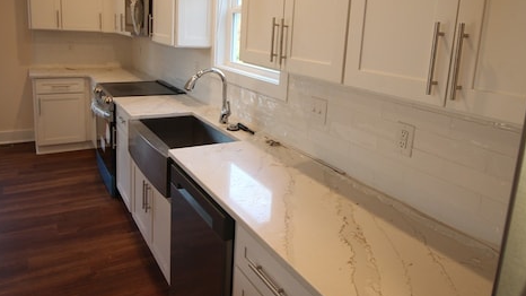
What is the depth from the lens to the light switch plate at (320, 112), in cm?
178.5
